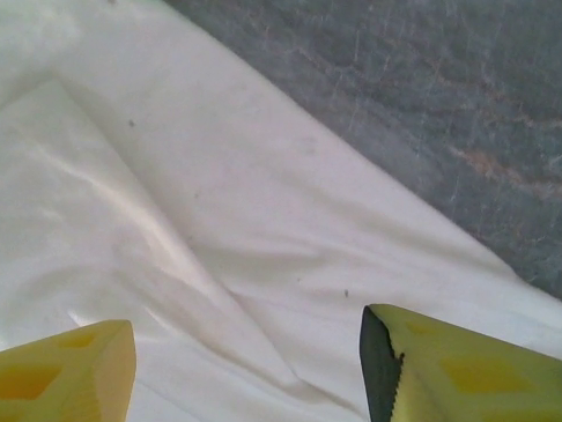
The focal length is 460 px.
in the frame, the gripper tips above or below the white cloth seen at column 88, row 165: below
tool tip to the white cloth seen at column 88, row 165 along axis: 9.9 centimetres
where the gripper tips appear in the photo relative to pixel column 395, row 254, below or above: below
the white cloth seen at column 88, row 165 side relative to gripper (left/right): left
